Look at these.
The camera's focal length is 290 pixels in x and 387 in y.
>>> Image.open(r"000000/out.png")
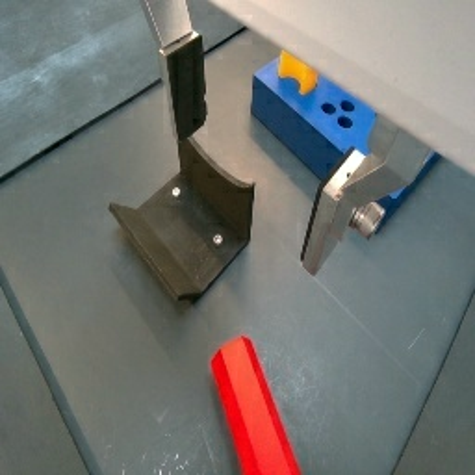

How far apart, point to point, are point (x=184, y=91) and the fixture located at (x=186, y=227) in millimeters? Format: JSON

{"value_mm": 193}

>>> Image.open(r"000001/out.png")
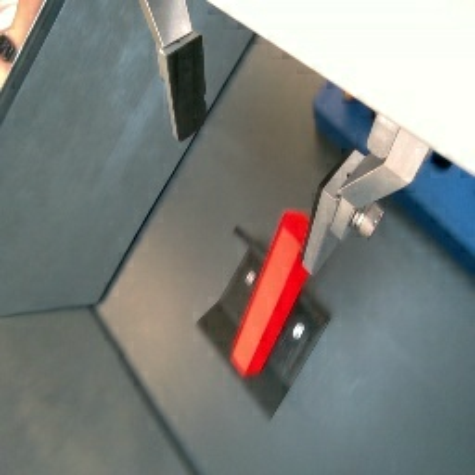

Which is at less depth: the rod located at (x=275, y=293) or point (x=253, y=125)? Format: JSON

{"value": "rod located at (x=275, y=293)"}

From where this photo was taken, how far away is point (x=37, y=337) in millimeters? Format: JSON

{"value_mm": 419}

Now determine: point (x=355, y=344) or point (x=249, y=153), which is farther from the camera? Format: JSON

{"value": "point (x=249, y=153)"}

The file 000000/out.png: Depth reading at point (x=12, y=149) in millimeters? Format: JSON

{"value_mm": 379}

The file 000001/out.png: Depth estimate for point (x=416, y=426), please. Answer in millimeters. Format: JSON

{"value_mm": 299}

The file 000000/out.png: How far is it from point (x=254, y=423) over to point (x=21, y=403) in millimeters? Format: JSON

{"value_mm": 193}

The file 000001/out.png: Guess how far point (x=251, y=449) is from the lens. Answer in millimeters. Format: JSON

{"value_mm": 352}

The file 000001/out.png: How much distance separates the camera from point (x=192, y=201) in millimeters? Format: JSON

{"value_mm": 426}

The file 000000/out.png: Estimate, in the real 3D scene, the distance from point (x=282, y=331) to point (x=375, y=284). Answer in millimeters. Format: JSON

{"value_mm": 115}

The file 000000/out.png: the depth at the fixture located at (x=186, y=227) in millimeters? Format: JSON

{"value_mm": 342}

